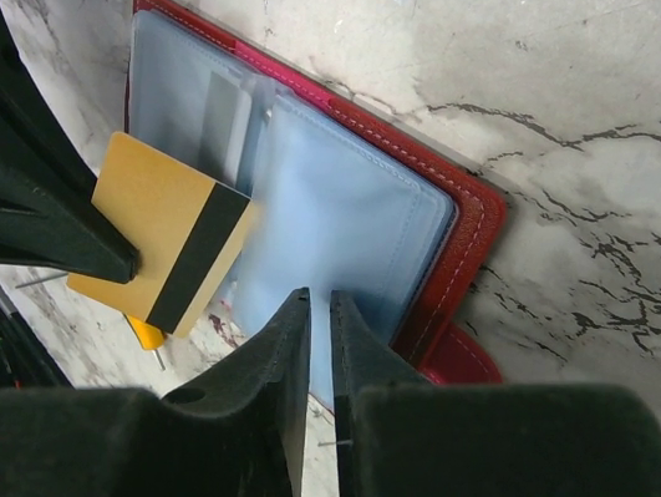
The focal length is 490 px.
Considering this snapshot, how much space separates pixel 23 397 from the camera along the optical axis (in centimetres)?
3.4

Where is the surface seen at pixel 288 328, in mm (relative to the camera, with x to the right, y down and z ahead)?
(-10, 18, 112)

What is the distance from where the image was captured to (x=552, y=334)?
11.7 centimetres

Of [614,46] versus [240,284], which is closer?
[614,46]

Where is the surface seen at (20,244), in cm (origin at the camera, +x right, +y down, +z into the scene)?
(-11.1, -0.1, 17.6)

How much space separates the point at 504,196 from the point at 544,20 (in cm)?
3.9

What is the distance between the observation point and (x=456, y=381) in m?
0.138

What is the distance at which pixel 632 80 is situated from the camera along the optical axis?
91 mm

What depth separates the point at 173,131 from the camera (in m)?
0.179

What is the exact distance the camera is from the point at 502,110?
0.358 feet

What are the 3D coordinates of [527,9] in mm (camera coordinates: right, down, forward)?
(41, -50, 99)

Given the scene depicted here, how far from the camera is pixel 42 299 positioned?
1.296 ft

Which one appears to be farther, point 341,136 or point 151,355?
point 151,355

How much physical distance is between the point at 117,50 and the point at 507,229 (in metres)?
0.183

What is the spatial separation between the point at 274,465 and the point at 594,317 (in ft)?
0.251

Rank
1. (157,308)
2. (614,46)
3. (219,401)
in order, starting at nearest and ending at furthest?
1. (219,401)
2. (614,46)
3. (157,308)

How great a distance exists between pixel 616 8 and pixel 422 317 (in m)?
0.083

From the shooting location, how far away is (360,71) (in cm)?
13.1

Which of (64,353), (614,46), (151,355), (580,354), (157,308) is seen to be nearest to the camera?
(614,46)

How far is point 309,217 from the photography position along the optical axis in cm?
14.8

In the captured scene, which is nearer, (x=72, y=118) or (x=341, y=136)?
(x=341, y=136)

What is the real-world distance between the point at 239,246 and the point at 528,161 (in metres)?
0.104

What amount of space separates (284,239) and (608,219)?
0.094 metres
